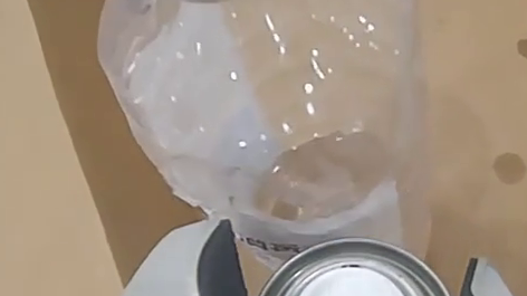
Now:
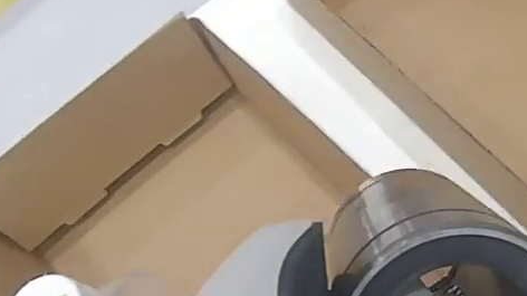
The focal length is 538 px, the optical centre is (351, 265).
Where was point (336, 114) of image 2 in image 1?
out of view
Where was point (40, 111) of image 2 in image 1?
out of view
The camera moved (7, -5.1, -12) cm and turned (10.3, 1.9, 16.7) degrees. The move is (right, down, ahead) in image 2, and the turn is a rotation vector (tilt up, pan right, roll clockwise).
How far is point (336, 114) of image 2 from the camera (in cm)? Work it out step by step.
In image 1: out of view, so can't triangulate
Depth by eye ~ 40.6 cm
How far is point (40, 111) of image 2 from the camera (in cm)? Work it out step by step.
In image 1: out of view, so can't triangulate
Depth by eye ~ 157.5 cm
